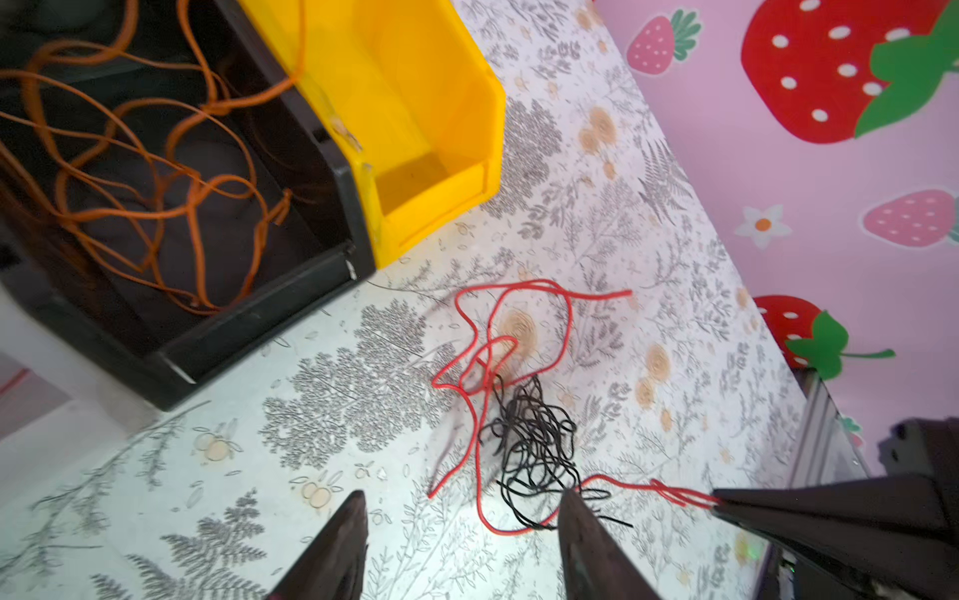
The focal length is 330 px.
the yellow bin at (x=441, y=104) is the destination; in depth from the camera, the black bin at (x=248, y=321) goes farther
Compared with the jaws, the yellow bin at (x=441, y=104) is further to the left in the image.
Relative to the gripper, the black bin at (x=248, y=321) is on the left.
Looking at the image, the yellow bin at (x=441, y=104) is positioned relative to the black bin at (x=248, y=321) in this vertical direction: up.
